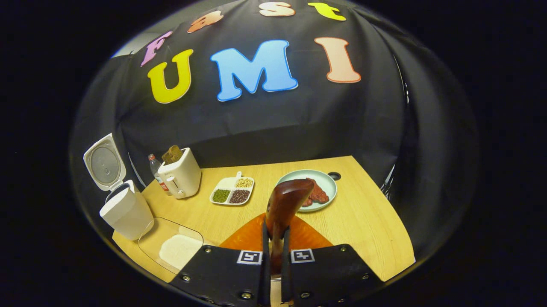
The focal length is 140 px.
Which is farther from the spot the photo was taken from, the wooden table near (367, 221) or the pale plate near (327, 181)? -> the pale plate
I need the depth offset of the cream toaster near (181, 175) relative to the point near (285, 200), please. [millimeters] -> 346 millimeters
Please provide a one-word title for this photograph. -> Tabletop
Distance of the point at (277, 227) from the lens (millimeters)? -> 93 millimeters
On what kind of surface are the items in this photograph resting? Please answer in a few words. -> A light wooden table
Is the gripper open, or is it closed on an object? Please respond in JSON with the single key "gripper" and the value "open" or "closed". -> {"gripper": "closed"}
